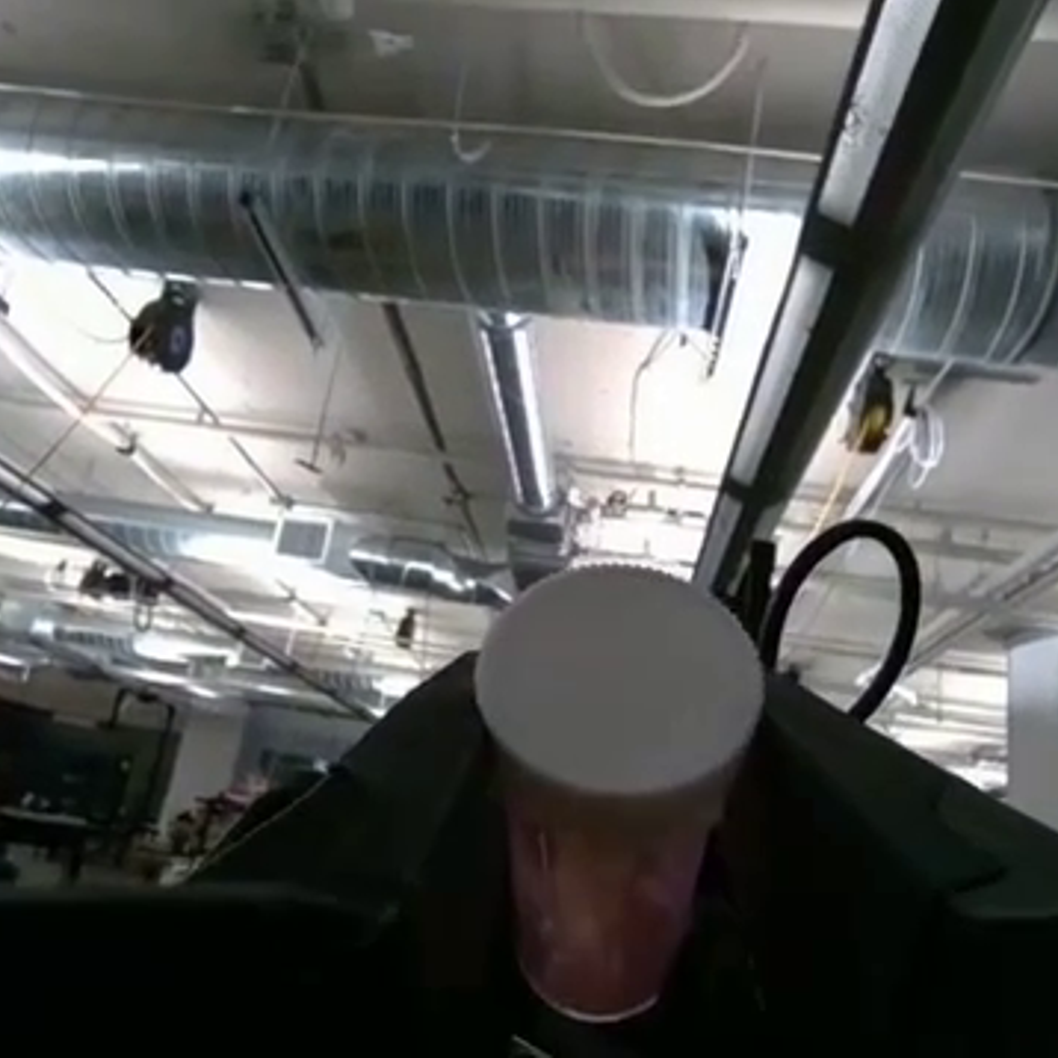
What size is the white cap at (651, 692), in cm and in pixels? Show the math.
Physical size ~ 2.5 cm
Edges: (488, 639), (752, 726)
Apparent size = sqrt((752 - 488)**2 + (726 - 639)**2) = 278 px
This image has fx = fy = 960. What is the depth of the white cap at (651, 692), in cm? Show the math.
Depth = focal length * physical size / apparent size = 960 * 2.5 / 278 = 8.6 cm
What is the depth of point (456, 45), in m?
2.362
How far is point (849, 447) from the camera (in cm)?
348.6
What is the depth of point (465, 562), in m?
5.314
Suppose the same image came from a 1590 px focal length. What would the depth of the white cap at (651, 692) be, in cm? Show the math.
Depth = focal length * physical size / apparent size = 1590 * 2.5 / 278 = 14.3 cm
